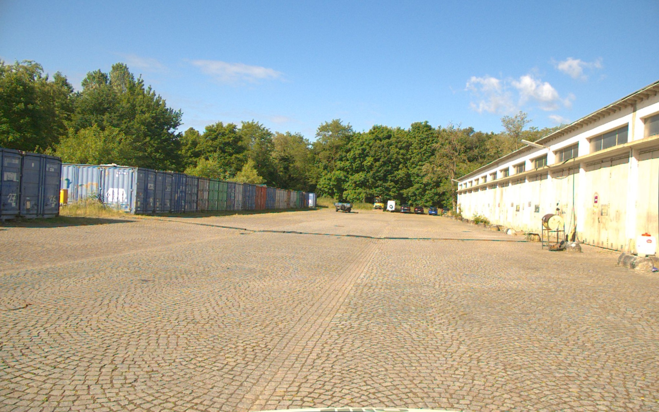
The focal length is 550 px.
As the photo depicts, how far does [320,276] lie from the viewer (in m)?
11.4

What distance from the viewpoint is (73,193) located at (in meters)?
31.3

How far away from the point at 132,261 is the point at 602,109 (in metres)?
20.0

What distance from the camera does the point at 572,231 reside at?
2751 centimetres

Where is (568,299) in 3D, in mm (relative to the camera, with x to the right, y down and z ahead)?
(3981, 1570, 9438)

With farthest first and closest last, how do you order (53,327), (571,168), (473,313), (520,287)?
(571,168), (520,287), (473,313), (53,327)

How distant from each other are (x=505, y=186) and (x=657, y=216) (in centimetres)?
2913

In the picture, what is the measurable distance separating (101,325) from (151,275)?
13.0 ft

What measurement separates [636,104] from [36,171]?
23.4 meters

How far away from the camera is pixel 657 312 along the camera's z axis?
8298 millimetres

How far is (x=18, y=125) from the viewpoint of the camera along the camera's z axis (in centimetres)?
5068

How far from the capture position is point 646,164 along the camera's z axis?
20.0 m

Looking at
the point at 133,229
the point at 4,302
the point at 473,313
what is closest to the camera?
the point at 4,302

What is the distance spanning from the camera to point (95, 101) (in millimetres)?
63673

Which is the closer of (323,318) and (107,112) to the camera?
(323,318)

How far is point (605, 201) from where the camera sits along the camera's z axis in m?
23.9

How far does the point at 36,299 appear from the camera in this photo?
7238 millimetres

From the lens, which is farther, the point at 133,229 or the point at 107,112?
the point at 107,112

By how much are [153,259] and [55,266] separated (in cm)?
218

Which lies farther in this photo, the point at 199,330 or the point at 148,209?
the point at 148,209

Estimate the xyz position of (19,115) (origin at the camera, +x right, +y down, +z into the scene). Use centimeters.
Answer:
(-3022, -797, 5315)

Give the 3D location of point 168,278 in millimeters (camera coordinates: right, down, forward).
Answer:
(-2872, 1253, 9557)

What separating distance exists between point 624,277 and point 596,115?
13460mm
